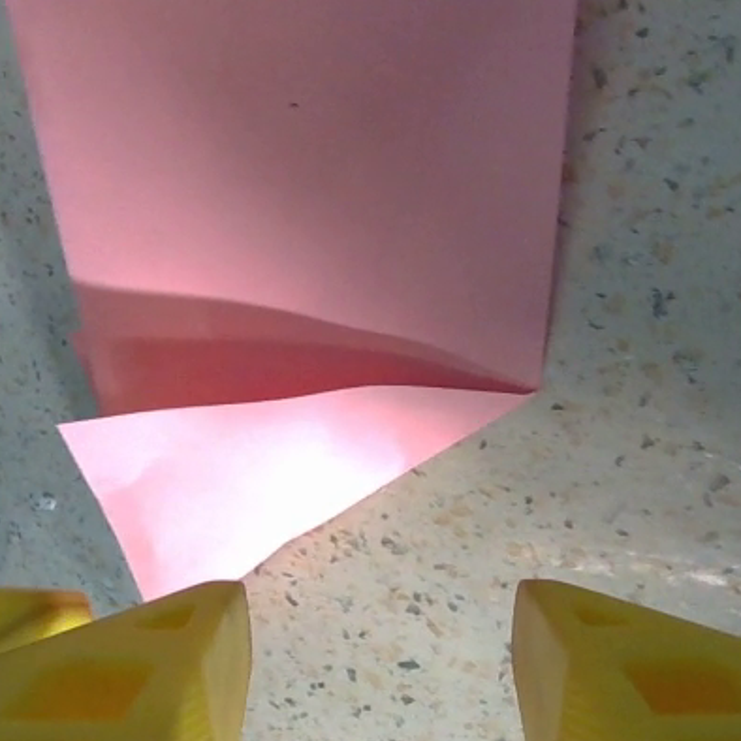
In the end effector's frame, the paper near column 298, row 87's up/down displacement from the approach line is 2 in up.
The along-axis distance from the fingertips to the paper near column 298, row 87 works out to 4 in.
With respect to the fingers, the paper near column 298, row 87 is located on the left.
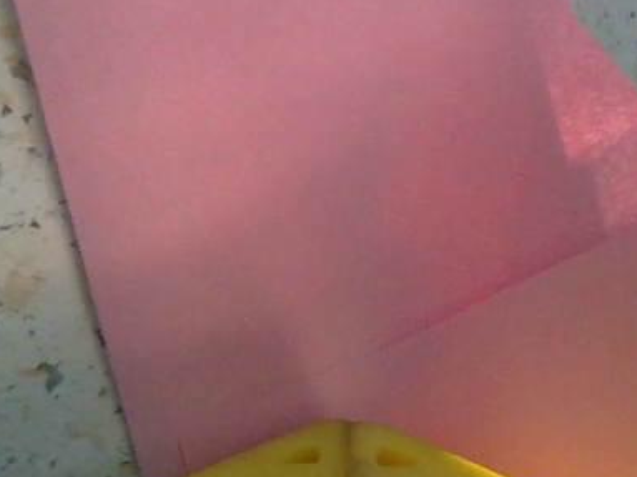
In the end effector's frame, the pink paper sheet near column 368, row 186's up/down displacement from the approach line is 1 in up.
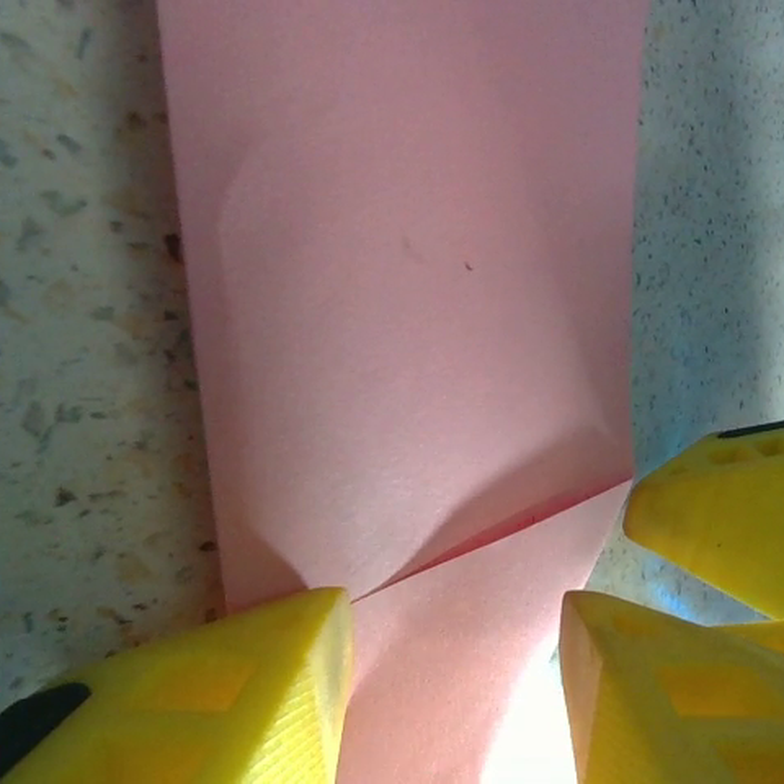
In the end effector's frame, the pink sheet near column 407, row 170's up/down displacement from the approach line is 2 in up.
